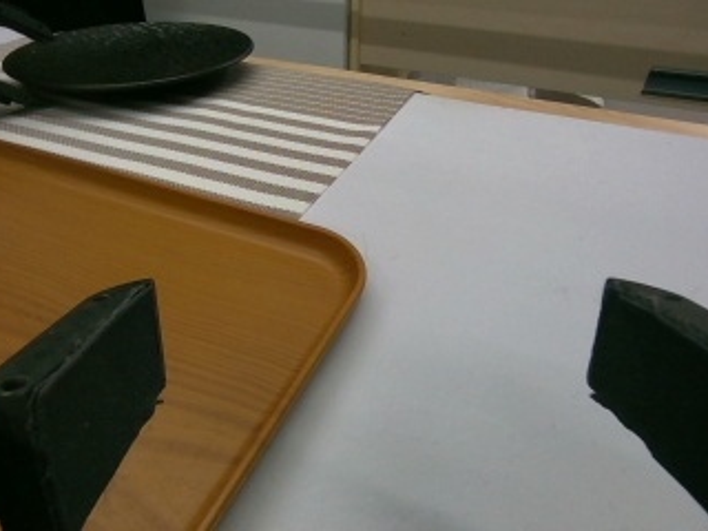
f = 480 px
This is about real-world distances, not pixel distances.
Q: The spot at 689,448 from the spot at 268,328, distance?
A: 13.8 cm
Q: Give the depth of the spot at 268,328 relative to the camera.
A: 18.5 cm
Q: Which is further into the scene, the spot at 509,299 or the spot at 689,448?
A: the spot at 509,299
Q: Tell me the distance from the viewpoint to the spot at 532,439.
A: 15.5 cm
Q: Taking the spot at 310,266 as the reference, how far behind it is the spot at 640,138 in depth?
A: 12.9 cm
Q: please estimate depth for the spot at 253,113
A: 35.7 cm
